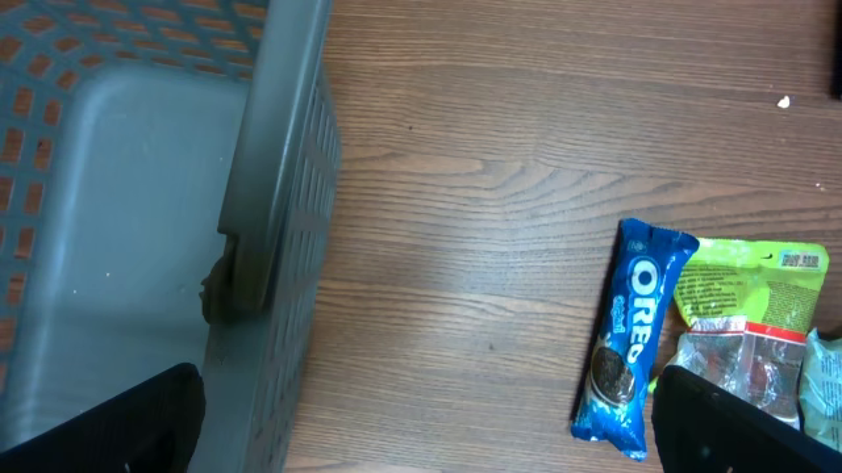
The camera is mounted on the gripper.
- How far does the arm still need to advance before the fingertips are even with the Oreo pack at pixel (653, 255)? Report lengths in centimetres.
= 25.0
- Determine the axial distance between the fingertips and the grey basket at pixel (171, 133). Report lengths in centimetres.
= 31.3
- Must the end effector translate rightward to align with the Oreo pack?
= yep
